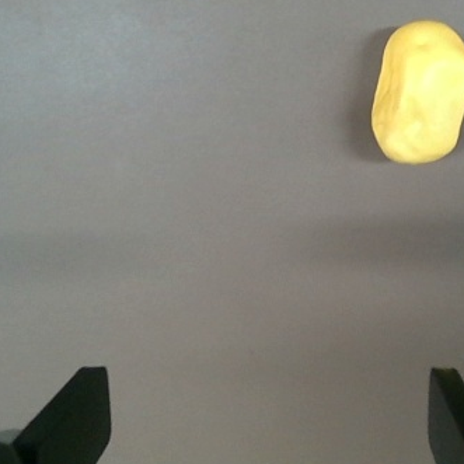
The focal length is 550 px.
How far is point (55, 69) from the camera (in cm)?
38.7
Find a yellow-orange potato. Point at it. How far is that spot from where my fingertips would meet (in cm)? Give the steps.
Where the fingertips would meet: pixel (269, 403), depth: about 16.4 cm
Yellow-orange potato: pixel (421, 91), depth: about 33.5 cm
Forward = object depth - fingertip depth = 33.5 - 16.4 = 17.1 cm
Right of the fingertips: about 8.3 cm
Down from the fingertips: about -12.8 cm
Straight-line distance = sqrt(forward^2 + right^2 + down^2) = sqrt(17.1^2 + 8.3^2 + (-12.8)^2) = 22.9 cm
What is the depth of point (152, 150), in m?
0.40
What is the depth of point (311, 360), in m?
0.43
